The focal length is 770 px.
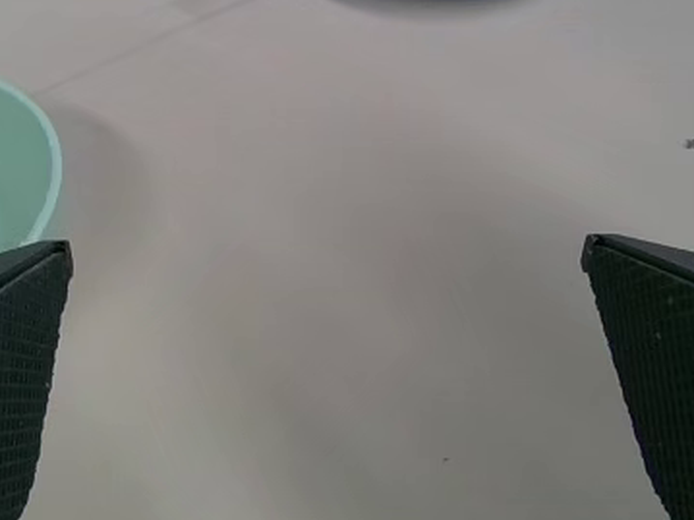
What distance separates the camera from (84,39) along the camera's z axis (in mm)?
365

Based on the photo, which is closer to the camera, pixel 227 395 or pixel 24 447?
pixel 24 447

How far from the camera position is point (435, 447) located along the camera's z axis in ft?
0.712

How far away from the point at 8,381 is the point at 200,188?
0.722ft

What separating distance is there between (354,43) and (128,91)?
11.0 centimetres

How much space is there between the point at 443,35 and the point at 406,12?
2.7 centimetres

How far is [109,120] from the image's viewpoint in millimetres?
320

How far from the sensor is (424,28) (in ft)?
1.225

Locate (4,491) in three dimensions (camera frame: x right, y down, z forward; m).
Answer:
(-0.034, 0.024, 0.075)

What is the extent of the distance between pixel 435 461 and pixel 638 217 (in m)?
0.130

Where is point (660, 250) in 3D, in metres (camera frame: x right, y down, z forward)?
(0.037, -0.001, 0.095)

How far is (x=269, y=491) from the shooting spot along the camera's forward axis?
0.211m

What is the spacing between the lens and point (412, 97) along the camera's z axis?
335 millimetres

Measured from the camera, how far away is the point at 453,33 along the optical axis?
0.371 metres

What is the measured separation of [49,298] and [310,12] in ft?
1.053

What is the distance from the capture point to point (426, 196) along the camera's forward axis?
29.2 cm

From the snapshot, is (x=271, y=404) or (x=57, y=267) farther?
(x=271, y=404)

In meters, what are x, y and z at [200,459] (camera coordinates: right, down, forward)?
(-0.041, 0.056, 0.216)

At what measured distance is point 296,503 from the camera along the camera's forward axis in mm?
208

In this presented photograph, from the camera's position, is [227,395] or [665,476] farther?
[227,395]

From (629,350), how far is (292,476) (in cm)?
13.6
